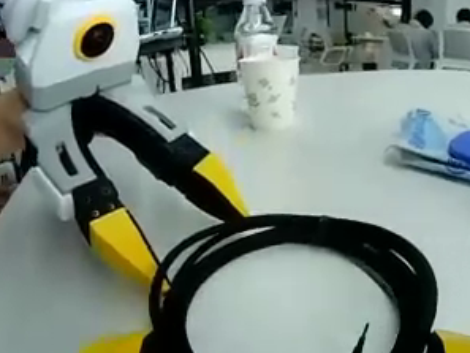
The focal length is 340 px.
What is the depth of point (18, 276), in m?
0.172
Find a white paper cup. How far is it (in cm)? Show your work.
Position in the image: (268, 79)
Opposite edges: (246, 93), (295, 93)
Size in the image = 295 - 246 = 49 px
True size ≈ 5.7 cm
Depth = focal length * true size / size in the image = 340 * 5.7 / 49 = 39.6 cm
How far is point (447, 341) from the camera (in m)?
0.092
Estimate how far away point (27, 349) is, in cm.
12.1
